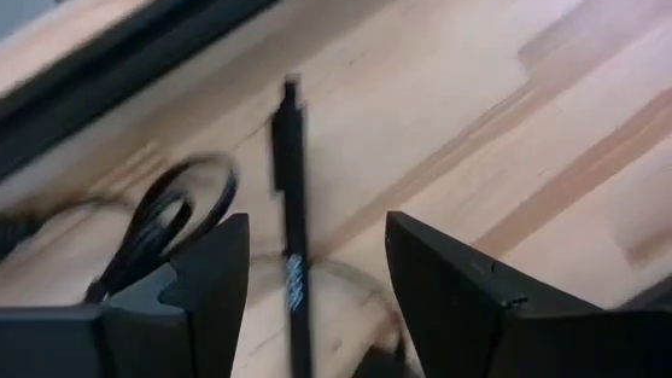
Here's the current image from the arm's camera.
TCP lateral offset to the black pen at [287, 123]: 1cm left
